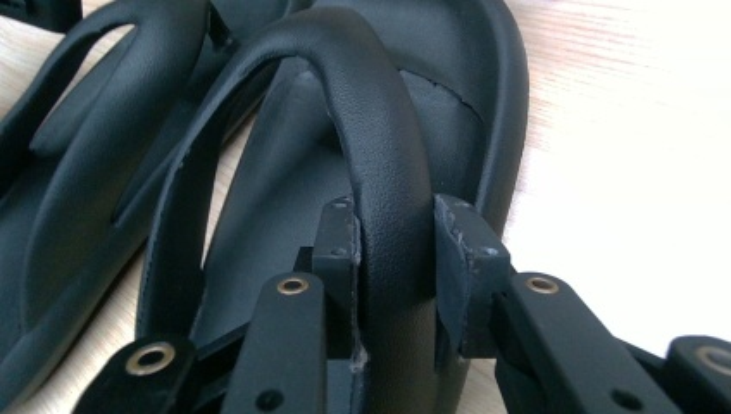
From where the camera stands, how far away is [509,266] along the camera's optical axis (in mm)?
70

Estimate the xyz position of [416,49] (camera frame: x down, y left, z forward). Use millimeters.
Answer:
(-70, -23, 165)

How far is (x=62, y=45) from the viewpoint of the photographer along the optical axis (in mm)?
171

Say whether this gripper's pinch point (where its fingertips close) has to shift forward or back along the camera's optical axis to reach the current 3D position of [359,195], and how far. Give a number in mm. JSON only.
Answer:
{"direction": "back", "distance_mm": 23}

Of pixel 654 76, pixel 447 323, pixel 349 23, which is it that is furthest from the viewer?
pixel 654 76

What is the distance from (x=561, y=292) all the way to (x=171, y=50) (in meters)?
0.16

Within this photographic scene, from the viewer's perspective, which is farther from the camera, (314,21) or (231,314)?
(231,314)

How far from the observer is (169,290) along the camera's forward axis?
0.16m

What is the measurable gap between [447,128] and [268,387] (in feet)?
0.38

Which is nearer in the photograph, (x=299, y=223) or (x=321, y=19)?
(x=321, y=19)

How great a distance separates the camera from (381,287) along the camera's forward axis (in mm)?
84

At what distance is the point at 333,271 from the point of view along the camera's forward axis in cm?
7.3

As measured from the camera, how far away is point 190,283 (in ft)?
0.54

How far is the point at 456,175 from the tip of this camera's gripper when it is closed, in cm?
3.4

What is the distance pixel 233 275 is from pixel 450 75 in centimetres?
12.5

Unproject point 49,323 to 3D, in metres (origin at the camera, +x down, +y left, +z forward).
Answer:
(0.051, 0.137, 0.162)

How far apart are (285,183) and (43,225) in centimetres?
9.2

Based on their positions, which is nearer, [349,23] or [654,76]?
[349,23]

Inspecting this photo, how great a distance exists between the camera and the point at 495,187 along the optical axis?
114mm

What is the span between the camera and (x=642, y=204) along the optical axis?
0.13 meters

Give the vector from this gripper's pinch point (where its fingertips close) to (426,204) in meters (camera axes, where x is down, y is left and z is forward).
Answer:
(-0.007, -0.006, -0.020)

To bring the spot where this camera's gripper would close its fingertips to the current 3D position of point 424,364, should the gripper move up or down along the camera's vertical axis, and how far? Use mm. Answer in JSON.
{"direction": "down", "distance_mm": 31}

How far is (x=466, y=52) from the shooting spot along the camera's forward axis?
0.481 ft

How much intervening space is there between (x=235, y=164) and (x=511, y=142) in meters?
0.13

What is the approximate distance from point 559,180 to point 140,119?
0.16 meters

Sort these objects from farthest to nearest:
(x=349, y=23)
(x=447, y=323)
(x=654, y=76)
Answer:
(x=654, y=76) → (x=349, y=23) → (x=447, y=323)

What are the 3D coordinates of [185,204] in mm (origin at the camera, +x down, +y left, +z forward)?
(-1, 73, 153)
